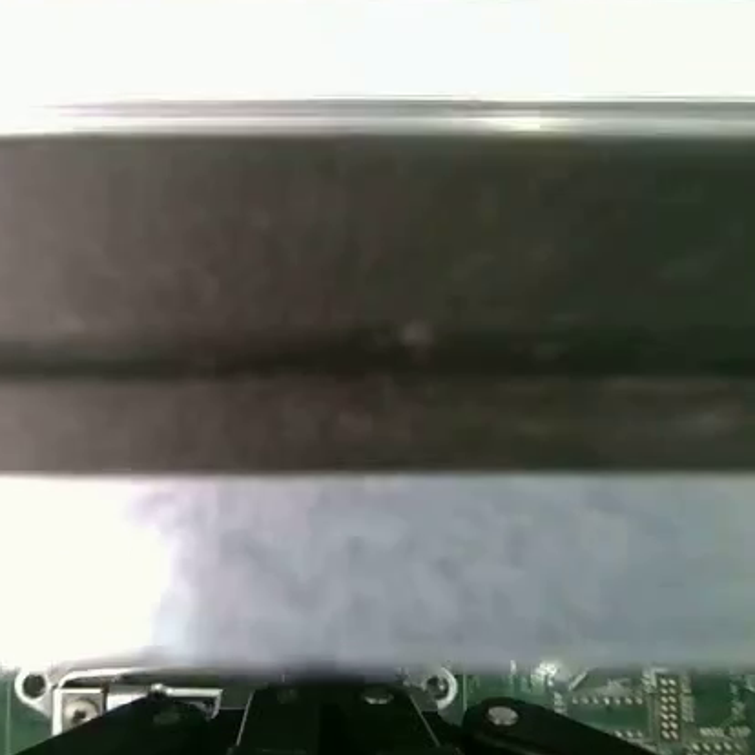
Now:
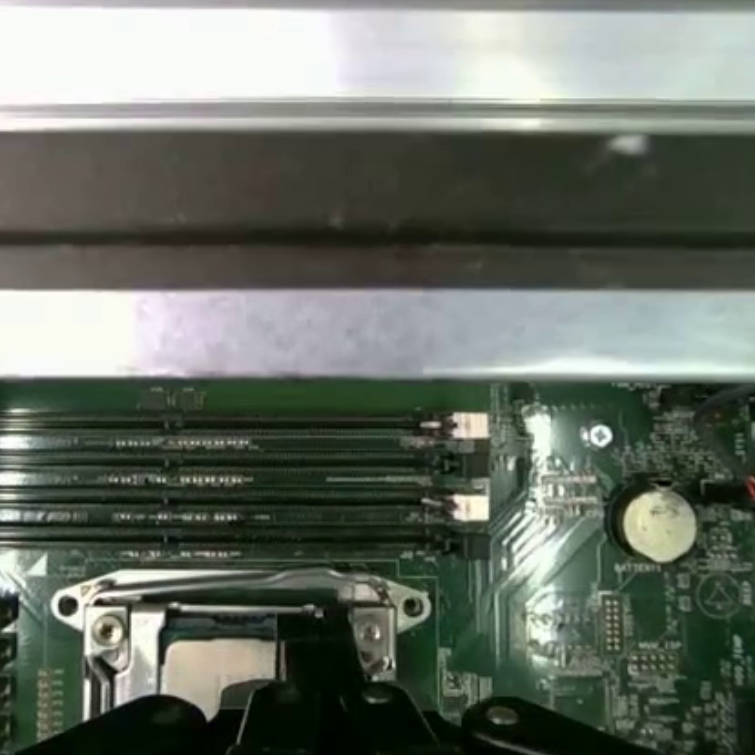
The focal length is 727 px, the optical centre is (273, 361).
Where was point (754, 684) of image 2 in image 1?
out of view
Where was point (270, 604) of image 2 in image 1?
hidden
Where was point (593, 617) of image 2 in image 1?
[646, 698]
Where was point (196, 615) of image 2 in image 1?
[182, 698]
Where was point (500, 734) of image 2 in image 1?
on the gripper
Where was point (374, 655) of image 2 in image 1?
hidden
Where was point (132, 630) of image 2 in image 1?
hidden
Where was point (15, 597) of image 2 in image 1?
out of view
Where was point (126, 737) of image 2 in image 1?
on the gripper
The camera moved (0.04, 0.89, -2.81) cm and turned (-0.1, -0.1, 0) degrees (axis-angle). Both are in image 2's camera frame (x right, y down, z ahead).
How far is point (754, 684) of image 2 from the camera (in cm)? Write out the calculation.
Same point in image 1: out of view, so can't triangulate
Depth ≈ 19.6 cm
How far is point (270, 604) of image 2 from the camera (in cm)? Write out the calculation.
Same point in image 1: hidden, so can't triangulate
Depth ≈ 19.3 cm
